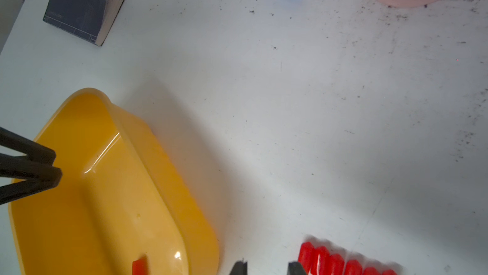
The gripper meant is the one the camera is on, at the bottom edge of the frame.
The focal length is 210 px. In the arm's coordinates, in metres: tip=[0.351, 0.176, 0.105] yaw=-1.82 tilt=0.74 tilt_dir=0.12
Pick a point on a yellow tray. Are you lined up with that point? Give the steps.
Yellow tray: pixel (119, 211)
Where the gripper would land if it went straight down: (297, 239)
Offset right in the picture: about -0.216 m
Offset up in the picture: about 0.017 m
Picture right, in the arm's axes = (cos(yaw), sin(yaw)) = (cos(-1.82), sin(-1.82)) = (-0.247, -0.969)
Picture up, in the arm's axes = (-sin(yaw), cos(yaw)) = (0.969, -0.247)
Move = offset right * picture right + offset up * picture up = -0.216 * (-0.247, -0.969) + 0.017 * (0.969, -0.247) = (0.070, 0.205) m
New position = tip + move = (0.351, 0.176) + (0.070, 0.205) = (0.421, 0.381) m
Length of the move = sqrt(0.070^2 + 0.205^2) = 0.217 m
Lined up (within 0.02 m)? 0.217 >= 0.02, so no
